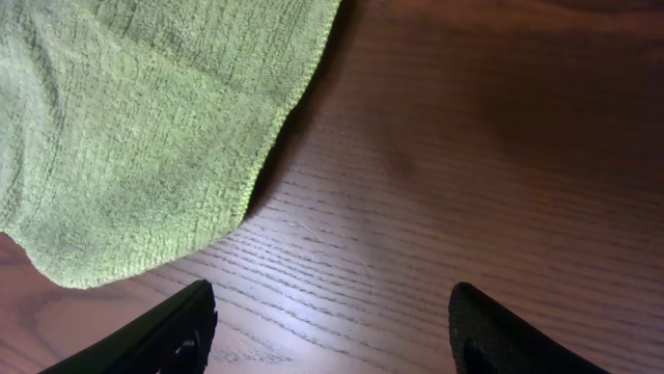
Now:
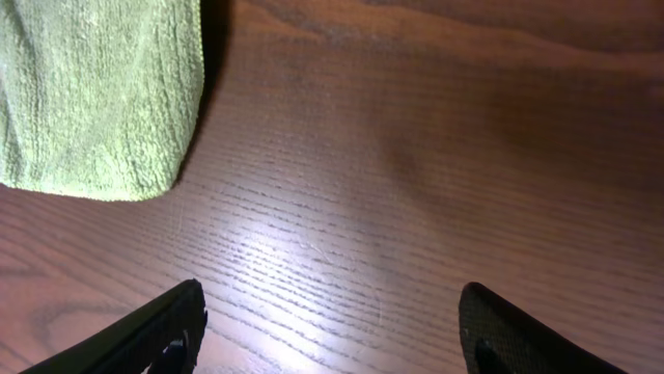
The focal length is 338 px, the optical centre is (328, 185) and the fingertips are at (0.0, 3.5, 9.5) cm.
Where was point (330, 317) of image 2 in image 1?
[321, 296]
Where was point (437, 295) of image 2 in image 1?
[429, 271]
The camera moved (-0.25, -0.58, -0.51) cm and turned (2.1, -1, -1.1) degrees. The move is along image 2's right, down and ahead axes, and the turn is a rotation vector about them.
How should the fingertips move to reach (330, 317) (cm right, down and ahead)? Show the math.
In image 1: (321, 296)
Lens distortion: small
With the camera's turn undone = (321, 296) rotated by (-2.1, 1, 1.1) degrees = (325, 310)
Disparity in y = 310 - 317 = -7 px, too small to triangulate
Depth ≈ 18.0 cm
Right of the camera = (x - centre x) × depth / focal length = (330 - 328) × 18.0 / 338 = 0.1 cm
Down from the camera = (y - centre y) × depth / focal length = (317 - 185) × 18.0 / 338 = 7.0 cm
Offset = (right, down, depth) - fingertips = (0.1, 7.0, 18.0) - (0.0, 3.5, 9.5) = (0.1, 3.5, 8.5) cm
Between the fingers? no
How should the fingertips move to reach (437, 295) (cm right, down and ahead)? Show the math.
In image 1: (429, 271)
Lens distortion: small
With the camera's turn undone = (429, 271) rotated by (-2.1, 1, 1.1) degrees = (435, 287)
Disparity in y = 287 - 295 = -8 px, too small to triangulate
Depth ≈ 16.4 cm
Right of the camera = (x - centre x) × depth / focal length = (437 - 328) × 16.4 / 338 = 5.3 cm
Down from the camera = (y - centre y) × depth / focal length = (295 - 185) × 16.4 / 338 = 5.3 cm
Offset = (right, down, depth) - fingertips = (5.3, 5.3, 16.4) - (0.0, 3.5, 9.5) = (5.3, 1.8, 6.9) cm
Between the fingers? no
